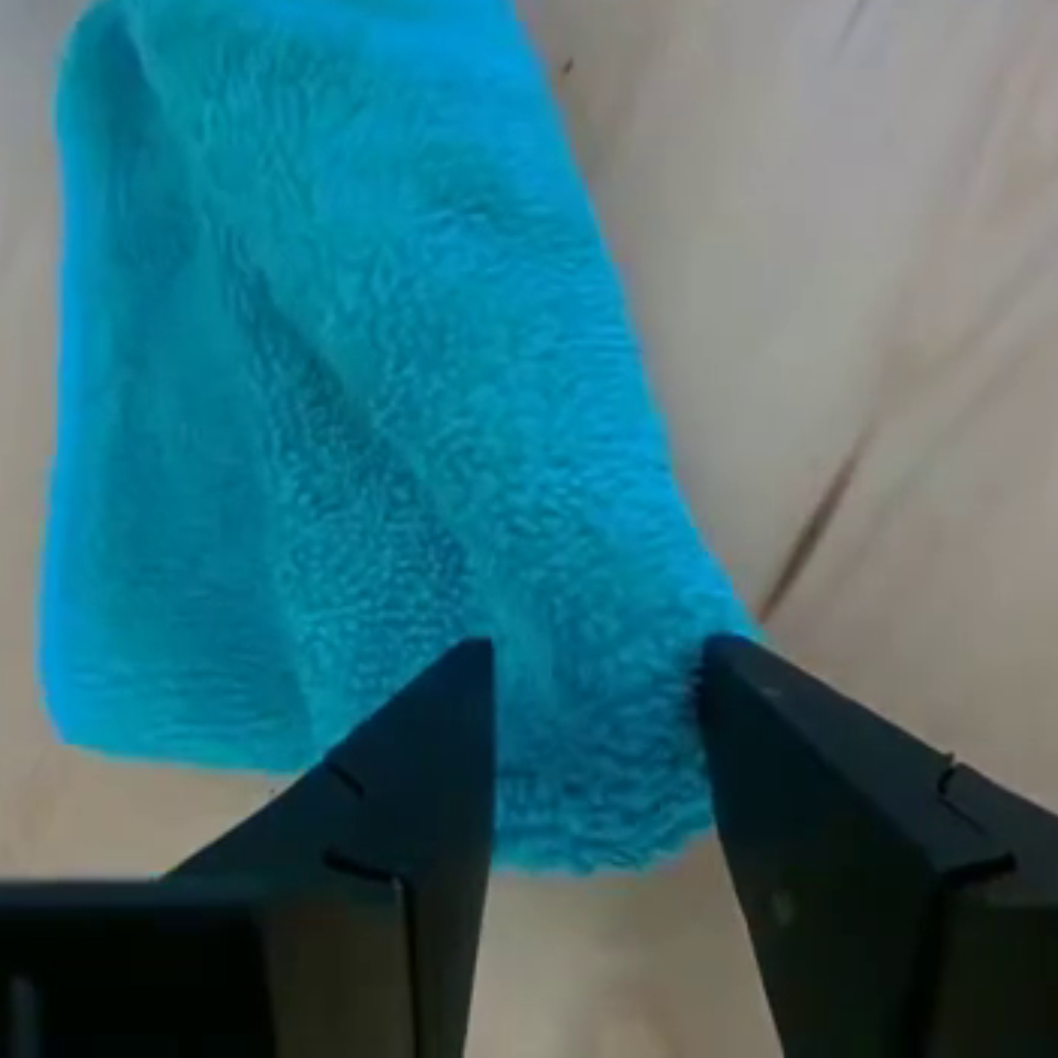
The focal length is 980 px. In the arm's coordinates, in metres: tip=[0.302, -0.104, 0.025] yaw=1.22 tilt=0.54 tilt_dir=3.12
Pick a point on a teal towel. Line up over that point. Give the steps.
Teal towel: at (360, 486)
Going straight down, the gripper lands at: (598, 696)
Offset right in the picture: about -0.034 m
Offset up in the picture: about 0.028 m
Picture right, in the arm's axes = (cos(yaw), sin(yaw)) = (cos(1.22), sin(1.22)) = (0.344, 0.939)
Picture up, in the arm's axes = (-sin(yaw), cos(yaw)) = (-0.939, 0.344)
Move = offset right * picture right + offset up * picture up = -0.034 * (0.344, 0.939) + 0.028 * (-0.939, 0.344) = (-0.038, -0.022) m
New position = tip + move = (0.302, -0.104) + (-0.038, -0.022) = (0.264, -0.126) m
Length of the move = sqrt((-0.038)^2 + (-0.022)^2) = 0.044 m
Lined up to begin with (within 0.02 m)? 0.044 >= 0.02, so no
